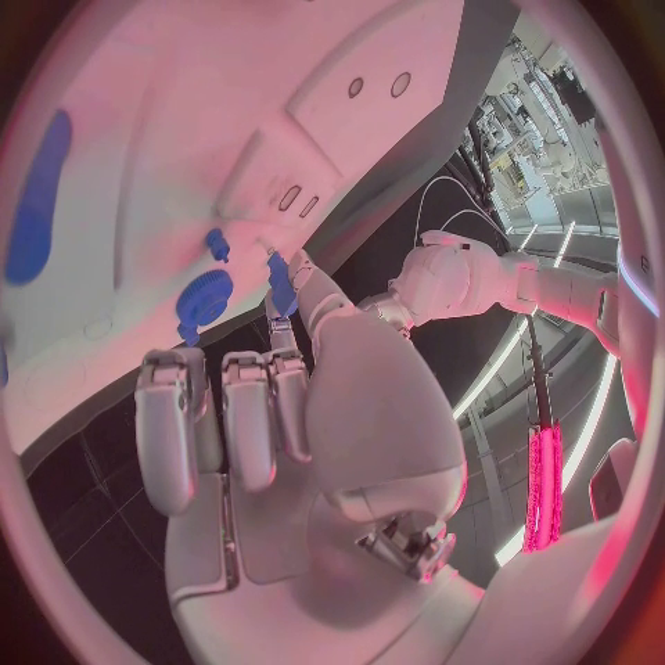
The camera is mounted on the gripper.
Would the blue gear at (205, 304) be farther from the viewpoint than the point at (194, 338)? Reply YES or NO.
NO.
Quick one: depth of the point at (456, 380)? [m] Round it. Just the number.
1.08
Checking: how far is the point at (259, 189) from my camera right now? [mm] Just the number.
111
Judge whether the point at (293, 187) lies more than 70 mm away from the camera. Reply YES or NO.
YES.
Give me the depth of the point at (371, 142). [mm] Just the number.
148
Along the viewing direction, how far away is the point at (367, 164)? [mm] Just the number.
184
